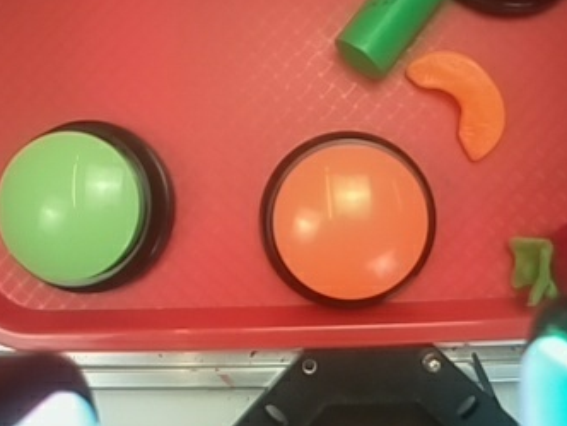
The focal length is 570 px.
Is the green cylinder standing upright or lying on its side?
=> It's lying on its side.
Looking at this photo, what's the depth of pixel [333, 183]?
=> 259 millimeters
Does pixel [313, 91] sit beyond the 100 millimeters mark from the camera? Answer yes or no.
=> yes
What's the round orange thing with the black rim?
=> a push button
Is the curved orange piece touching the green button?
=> No, they're well apart on the tray.
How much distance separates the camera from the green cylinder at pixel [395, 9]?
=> 266 millimeters
